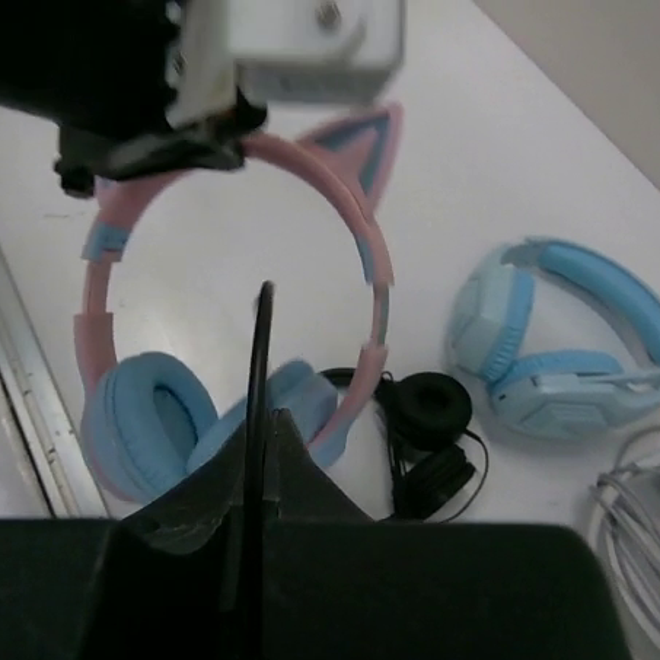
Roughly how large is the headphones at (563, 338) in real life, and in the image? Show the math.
Real span ~ 18.6 cm
Opposite edges: (494, 252), (630, 420)
Span in pixels = sqrt((630 - 494)**2 + (420 - 252)**2) = 216 px
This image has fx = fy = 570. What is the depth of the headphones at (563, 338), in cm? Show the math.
Distance from the camera = focal length * real span / span in pixels = 570 * 18.6 / 216 = 49.1 cm
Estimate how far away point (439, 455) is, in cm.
44.6
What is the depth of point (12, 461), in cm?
47.5
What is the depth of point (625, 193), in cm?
66.2
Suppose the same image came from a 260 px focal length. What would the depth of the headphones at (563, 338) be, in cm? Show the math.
Distance from the camera = focal length * real span / span in pixels = 260 * 18.6 / 216 = 22.4 cm
